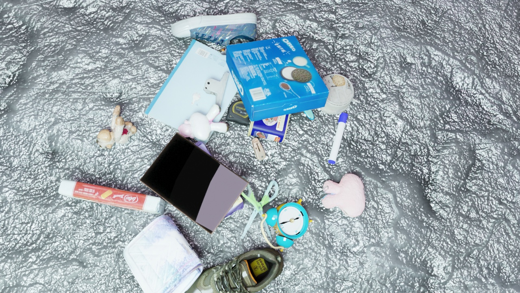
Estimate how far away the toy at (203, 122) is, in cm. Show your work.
Edge pixels: (178, 130), (220, 111)
Actual span ≈ 11.7 cm
Span in the image = sqrt((220 - 178)^2 + (130 - 111)^2) = 46 px
Focal length ≈ 370 px
Depth = focal length * actual span / span in the image = 370 * 11.7 / 46 = 94.1 cm
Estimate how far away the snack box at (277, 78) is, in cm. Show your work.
Edge pixels: (236, 87), (317, 71)
Actual span ≈ 20.8 cm
Span in the image = sqrt((317 - 236)^2 + (87 - 71)^2) = 83 px
Depth = focal length * actual span / span in the image = 370 * 20.8 / 83 = 92.7 cm
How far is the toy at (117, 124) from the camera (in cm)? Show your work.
Edge pixels: (130, 121), (104, 148)
Actual span ≈ 9.1 cm
Span in the image = sqrt((130 - 104)^2 + (148 - 121)^2) = 37 px
Depth = focal length * actual span / span in the image = 370 * 9.1 / 37 = 91.0 cm
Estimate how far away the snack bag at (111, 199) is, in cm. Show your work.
Edge pixels: (59, 186), (164, 206)
Actual span ≈ 24.5 cm
Span in the image = sqrt((164 - 59)^2 + (206 - 186)^2) = 107 px
Depth = focal length * actual span / span in the image = 370 * 24.5 / 107 = 84.7 cm
